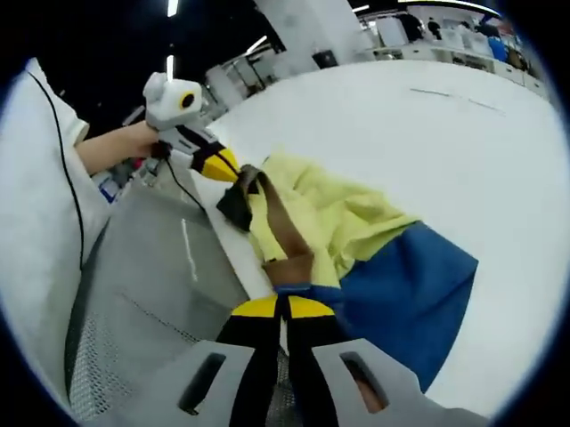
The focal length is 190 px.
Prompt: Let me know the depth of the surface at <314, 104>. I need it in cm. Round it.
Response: about 51 cm

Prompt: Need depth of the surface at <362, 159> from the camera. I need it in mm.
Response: about 241 mm

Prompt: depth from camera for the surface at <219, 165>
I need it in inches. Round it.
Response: about 9 in

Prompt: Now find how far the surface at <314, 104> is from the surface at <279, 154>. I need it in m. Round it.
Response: about 0.32 m

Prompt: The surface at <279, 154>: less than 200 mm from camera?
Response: no

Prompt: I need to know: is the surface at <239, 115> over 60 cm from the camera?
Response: yes

